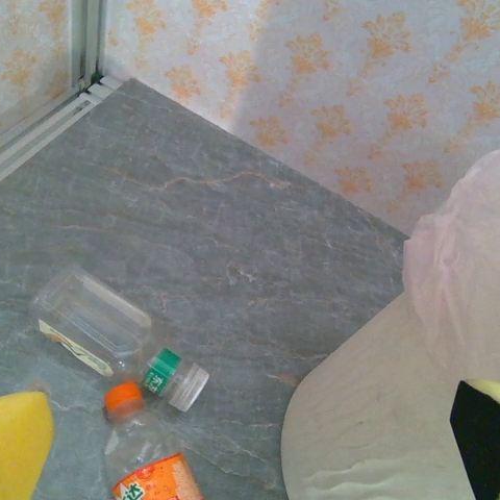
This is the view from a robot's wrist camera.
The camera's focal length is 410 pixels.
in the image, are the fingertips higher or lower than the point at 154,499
higher
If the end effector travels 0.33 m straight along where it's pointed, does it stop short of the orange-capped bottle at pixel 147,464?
no
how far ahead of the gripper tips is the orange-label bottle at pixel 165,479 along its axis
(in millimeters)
127 mm
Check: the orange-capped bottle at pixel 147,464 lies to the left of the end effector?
yes
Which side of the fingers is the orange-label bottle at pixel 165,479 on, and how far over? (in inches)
left by 2.4 in
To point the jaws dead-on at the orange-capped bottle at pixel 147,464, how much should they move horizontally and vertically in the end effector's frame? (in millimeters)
left by 77 mm, down by 205 mm
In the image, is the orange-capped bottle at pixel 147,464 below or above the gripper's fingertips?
below
